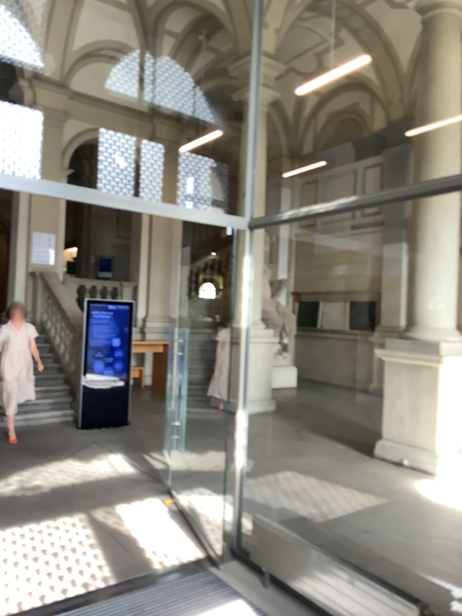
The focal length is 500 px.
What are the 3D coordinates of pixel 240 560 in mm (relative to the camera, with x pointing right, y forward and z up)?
(71, 3393, -1751)

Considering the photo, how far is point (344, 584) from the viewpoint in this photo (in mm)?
2521

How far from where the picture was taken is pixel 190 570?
10.6 feet

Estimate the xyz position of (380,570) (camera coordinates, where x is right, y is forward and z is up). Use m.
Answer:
(1.00, 3.34, -1.79)

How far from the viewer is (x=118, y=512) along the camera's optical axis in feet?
13.2

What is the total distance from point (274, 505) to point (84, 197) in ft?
10.1

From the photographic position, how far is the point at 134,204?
10.4 ft

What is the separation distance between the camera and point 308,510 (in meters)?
4.29

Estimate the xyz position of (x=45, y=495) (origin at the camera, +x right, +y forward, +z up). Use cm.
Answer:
(-158, 430, -167)

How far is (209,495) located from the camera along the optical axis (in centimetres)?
452

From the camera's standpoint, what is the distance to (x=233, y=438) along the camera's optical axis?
11.7 feet

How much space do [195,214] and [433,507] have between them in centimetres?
329

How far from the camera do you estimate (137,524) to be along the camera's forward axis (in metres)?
3.83

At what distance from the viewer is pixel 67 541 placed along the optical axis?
351cm
